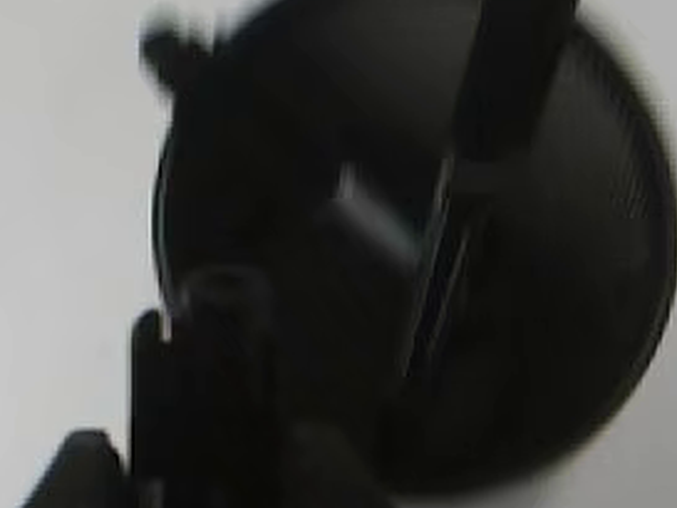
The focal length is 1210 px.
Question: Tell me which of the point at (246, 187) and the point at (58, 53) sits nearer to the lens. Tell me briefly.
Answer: The point at (246, 187), by the look of it.

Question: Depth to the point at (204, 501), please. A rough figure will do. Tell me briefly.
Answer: It's 108 mm away.

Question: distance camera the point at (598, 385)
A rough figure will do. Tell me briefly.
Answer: Its depth is about 185 mm.

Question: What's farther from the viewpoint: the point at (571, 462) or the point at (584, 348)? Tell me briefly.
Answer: Probably the point at (571, 462).

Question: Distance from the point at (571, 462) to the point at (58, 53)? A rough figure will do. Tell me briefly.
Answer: Roughly 148 mm.

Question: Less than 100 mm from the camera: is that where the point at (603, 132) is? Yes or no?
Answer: no

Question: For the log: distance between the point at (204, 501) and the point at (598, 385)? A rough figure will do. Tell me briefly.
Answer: Around 92 mm.

